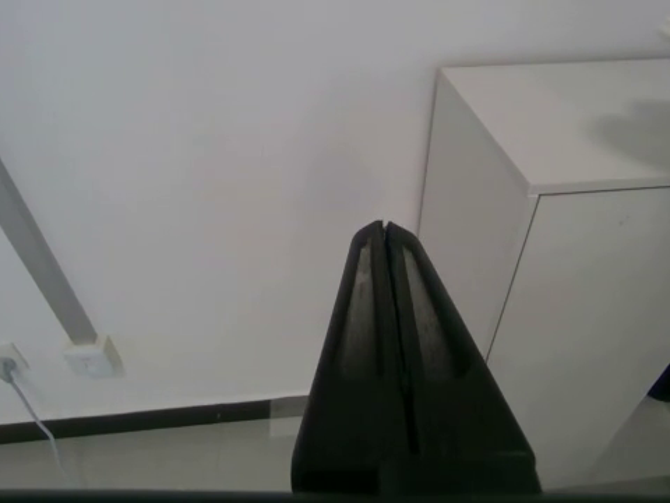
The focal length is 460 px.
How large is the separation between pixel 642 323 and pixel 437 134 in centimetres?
32.2

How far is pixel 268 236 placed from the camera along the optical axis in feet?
2.36

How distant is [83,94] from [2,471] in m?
0.88

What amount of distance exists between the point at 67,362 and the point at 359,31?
75.0cm

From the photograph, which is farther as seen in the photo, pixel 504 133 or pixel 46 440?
pixel 46 440

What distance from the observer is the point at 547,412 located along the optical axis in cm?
58.5

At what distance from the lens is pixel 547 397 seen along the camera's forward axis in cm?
55.2

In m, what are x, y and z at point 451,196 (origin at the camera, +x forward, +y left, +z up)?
(0.549, -0.141, 0.067)

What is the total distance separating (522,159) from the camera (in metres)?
0.37

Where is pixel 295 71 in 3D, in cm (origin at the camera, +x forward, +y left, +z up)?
(56.1, 4.8, 21.9)

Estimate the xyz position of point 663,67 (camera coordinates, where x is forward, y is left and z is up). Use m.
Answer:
(0.537, -0.396, 0.221)

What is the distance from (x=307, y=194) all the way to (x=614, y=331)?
1.403 feet

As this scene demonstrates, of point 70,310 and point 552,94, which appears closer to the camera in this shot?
point 552,94

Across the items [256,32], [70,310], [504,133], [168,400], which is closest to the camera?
[504,133]

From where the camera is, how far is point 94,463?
3.231ft

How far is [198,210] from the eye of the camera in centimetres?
67.6

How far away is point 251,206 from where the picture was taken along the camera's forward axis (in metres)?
0.68

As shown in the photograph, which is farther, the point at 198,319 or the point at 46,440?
the point at 46,440

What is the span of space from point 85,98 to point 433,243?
18.81 inches

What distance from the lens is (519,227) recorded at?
0.37 meters

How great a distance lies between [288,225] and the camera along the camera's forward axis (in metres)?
0.71

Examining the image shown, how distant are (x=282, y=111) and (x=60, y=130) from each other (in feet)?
0.92

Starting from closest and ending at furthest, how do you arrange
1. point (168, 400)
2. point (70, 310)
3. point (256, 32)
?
point (256, 32)
point (70, 310)
point (168, 400)
